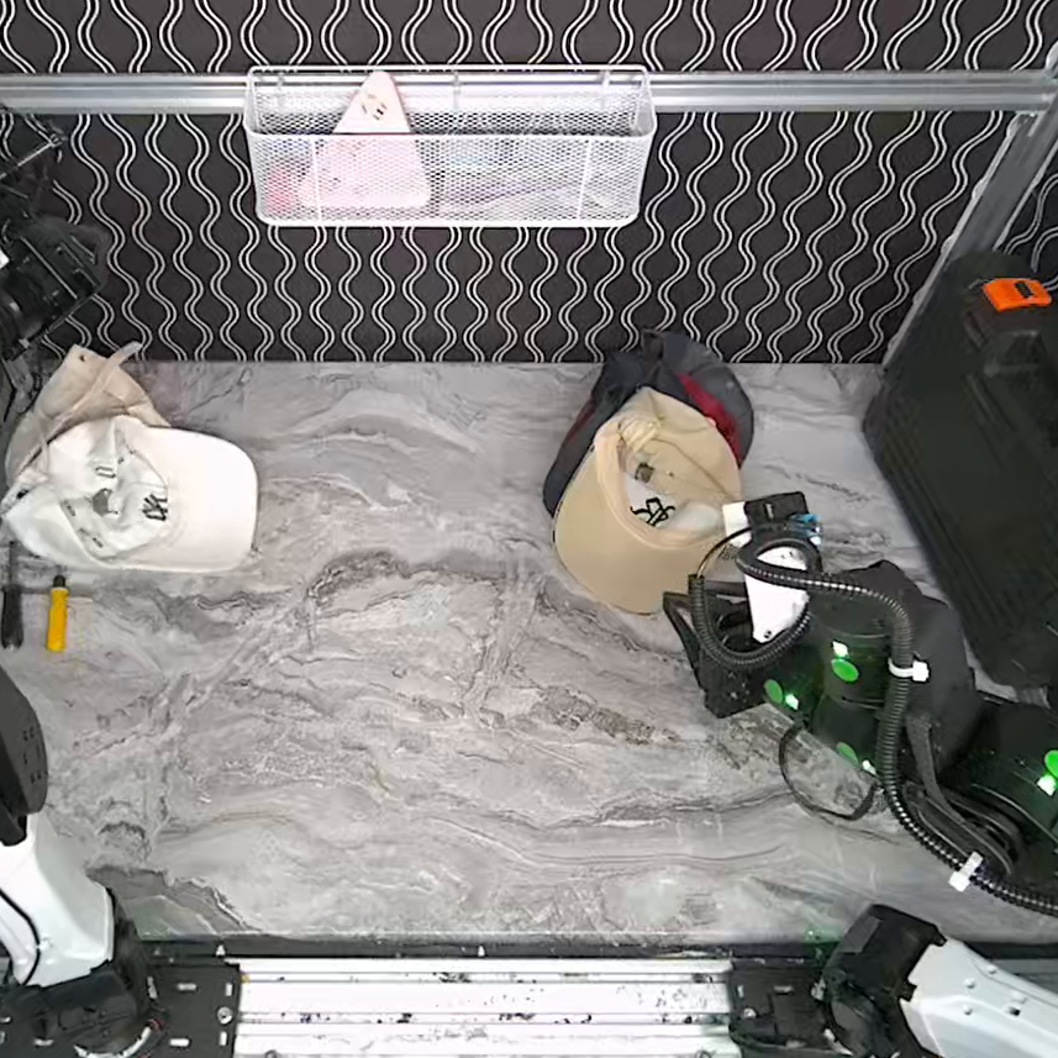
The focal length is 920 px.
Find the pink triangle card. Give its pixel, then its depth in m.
(346, 173), 0.893 m
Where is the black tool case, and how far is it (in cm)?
(995, 427), 89.1 cm
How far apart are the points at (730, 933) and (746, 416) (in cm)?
58.5
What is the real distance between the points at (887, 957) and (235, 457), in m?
0.763
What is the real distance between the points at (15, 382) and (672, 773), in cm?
95.9
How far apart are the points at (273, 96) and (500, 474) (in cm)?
49.5
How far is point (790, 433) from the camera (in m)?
1.165
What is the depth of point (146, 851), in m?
0.847
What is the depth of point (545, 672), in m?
0.956
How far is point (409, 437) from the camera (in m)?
1.156
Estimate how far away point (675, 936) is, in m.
0.807
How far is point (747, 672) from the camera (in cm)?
60.0
